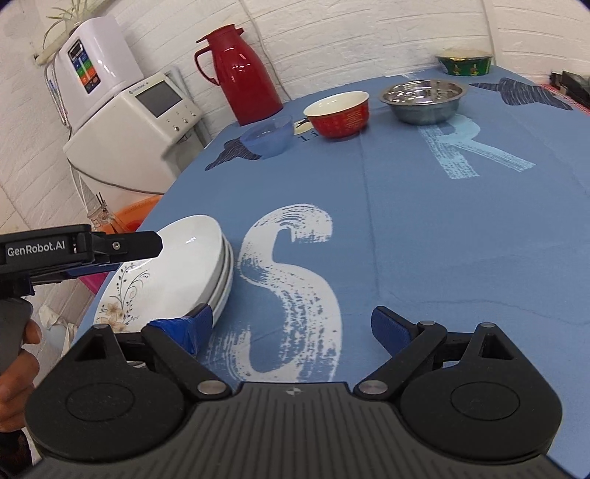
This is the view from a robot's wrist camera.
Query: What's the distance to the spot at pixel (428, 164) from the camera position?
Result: The depth is 0.288 m.
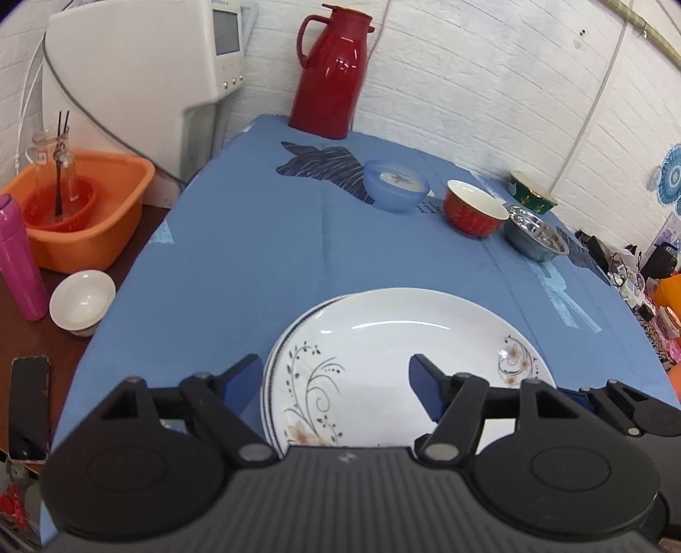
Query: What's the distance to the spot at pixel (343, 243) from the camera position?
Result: The depth is 0.351 m.
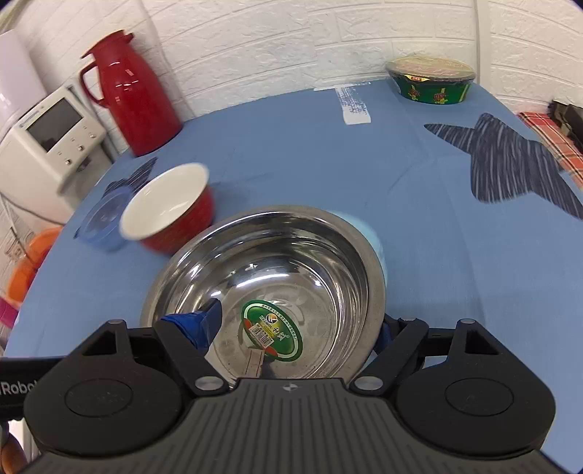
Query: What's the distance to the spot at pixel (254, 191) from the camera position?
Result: The depth is 0.312 m.
